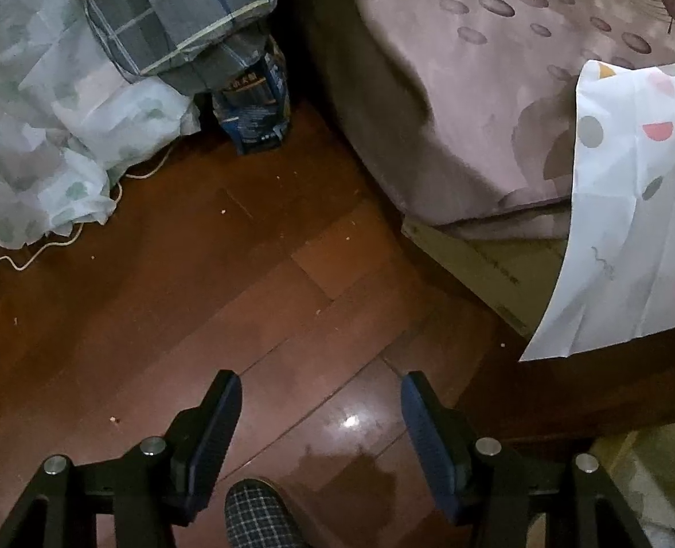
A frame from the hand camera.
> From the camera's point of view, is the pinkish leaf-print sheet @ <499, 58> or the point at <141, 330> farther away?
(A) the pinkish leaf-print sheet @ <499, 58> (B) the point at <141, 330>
(B) the point at <141, 330>
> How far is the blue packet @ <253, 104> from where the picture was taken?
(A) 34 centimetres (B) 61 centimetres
(B) 61 centimetres
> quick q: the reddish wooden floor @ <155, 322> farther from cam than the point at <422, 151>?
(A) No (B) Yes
(B) Yes
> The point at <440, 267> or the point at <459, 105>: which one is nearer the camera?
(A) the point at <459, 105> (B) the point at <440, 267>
(A) the point at <459, 105>
